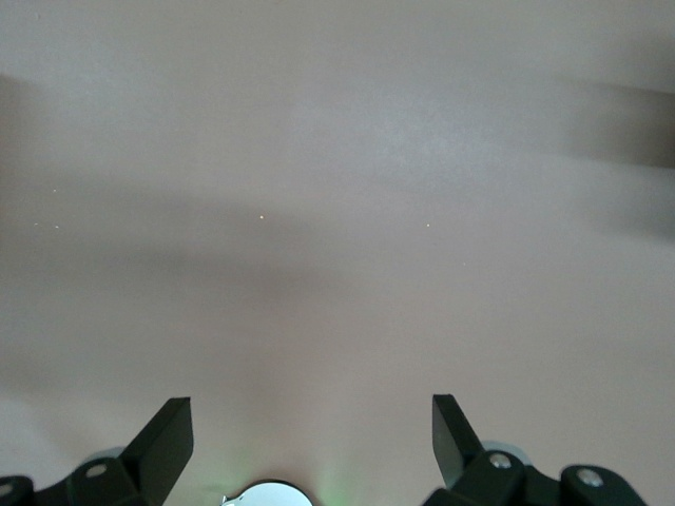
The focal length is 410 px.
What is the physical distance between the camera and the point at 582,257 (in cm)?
60.9

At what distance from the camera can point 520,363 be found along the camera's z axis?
649 mm

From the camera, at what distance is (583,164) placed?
1.903ft

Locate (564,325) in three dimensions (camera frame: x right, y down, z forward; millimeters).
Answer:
(351, 110, 633)

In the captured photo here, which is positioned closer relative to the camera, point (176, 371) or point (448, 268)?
point (448, 268)

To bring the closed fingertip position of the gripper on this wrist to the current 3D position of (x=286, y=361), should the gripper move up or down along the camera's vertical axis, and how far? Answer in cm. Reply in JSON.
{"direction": "down", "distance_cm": 11.2}

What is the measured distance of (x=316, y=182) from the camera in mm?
597

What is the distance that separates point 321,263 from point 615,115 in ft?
1.53

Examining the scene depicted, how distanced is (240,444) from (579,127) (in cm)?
72.7

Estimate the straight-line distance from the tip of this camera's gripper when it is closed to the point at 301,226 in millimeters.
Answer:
462

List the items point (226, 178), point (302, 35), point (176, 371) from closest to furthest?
point (302, 35) < point (226, 178) < point (176, 371)

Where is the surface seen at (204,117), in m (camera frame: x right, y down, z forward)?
(-0.195, -0.197, 0.582)

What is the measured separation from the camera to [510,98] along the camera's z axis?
0.56 m

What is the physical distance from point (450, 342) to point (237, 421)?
0.38 m

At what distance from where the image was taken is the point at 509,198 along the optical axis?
1.948 feet

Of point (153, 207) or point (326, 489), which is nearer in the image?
point (153, 207)

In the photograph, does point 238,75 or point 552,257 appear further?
point 552,257

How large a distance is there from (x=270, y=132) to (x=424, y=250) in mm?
284

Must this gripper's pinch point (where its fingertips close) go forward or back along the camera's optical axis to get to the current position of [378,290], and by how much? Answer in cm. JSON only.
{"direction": "forward", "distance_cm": 46.6}

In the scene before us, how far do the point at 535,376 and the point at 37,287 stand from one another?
811 millimetres

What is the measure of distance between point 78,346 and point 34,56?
44.1 cm

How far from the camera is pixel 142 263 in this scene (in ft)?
2.07

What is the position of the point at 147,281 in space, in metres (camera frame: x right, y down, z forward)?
(-0.303, 0.043, 0.639)

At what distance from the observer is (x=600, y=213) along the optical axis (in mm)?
594

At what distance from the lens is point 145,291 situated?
25.28 inches

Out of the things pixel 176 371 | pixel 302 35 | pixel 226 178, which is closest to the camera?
pixel 302 35

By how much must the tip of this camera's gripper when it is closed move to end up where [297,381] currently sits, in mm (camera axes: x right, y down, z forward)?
(-58, 147, 504)
